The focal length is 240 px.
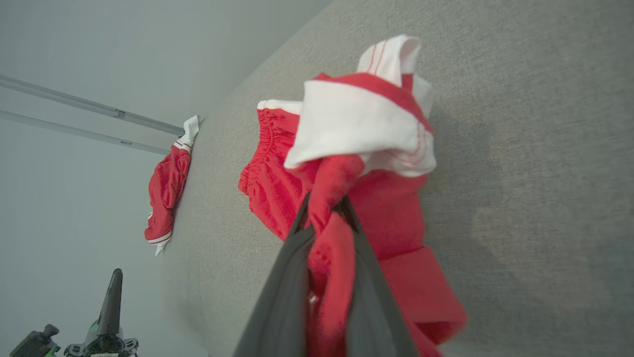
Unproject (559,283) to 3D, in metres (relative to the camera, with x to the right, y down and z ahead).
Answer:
(0.122, 0.053, 0.116)

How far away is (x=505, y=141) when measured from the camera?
0.142 m

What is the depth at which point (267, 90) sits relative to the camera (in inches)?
13.92

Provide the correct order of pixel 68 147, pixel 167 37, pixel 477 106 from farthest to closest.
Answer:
pixel 68 147 → pixel 167 37 → pixel 477 106

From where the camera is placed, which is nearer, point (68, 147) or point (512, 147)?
point (512, 147)

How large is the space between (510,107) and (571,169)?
47 mm

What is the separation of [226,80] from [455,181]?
83.4 cm

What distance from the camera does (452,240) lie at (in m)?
0.152

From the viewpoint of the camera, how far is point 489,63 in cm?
15.5

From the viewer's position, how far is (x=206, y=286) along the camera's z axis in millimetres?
383

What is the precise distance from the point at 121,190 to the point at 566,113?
3.739 ft

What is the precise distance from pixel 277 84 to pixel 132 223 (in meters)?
0.862

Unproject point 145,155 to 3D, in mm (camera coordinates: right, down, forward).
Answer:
(-690, -88, 970)

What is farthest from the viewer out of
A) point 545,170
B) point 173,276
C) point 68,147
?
point 68,147

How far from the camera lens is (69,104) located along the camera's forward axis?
84.8 centimetres

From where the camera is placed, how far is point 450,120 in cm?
16.5

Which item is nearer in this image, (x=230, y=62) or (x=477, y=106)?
(x=477, y=106)

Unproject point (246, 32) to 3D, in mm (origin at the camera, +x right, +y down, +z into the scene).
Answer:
(-187, -388, 643)

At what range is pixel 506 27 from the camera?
152 millimetres

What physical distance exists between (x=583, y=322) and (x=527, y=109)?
11.3 centimetres

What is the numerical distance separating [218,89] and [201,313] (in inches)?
28.57

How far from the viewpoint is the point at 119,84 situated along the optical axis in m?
0.796

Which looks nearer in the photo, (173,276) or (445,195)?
(445,195)
